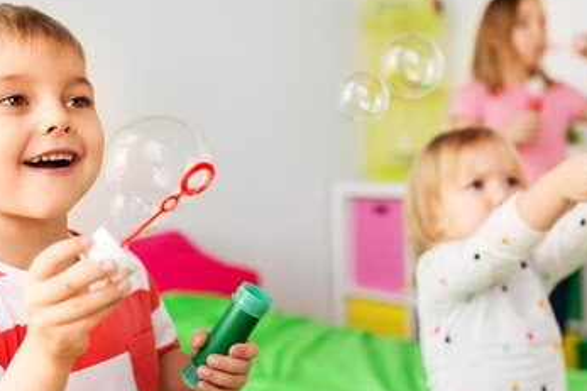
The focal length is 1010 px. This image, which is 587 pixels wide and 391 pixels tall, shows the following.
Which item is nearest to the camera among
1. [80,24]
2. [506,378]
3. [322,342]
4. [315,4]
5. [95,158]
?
[95,158]

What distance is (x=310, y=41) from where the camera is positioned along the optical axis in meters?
3.72

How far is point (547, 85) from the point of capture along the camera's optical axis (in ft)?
9.06

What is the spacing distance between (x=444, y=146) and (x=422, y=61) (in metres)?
0.16

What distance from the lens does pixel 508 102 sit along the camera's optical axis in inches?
107

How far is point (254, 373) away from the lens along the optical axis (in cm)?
224

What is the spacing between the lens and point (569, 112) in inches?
108

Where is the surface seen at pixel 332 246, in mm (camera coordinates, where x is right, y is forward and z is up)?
(146, 3779, -189)

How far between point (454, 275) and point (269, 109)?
2.18 metres

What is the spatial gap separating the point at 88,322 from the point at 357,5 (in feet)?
10.7

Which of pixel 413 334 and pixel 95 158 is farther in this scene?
pixel 413 334

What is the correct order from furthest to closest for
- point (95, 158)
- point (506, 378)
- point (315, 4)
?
point (315, 4)
point (506, 378)
point (95, 158)

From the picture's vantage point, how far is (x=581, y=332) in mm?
2928

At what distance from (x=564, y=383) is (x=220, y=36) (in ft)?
7.09

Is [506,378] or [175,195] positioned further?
[506,378]

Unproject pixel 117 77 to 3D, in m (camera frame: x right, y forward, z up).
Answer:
(-0.55, 3.20, 0.37)

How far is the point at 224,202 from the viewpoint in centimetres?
351

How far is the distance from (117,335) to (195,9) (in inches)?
101

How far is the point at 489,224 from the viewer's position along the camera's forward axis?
145 centimetres

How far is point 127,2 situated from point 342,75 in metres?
0.93

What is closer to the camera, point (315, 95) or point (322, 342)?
point (322, 342)

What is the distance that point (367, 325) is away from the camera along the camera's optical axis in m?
3.60

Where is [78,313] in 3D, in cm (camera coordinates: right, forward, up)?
(-15, 72, -8)
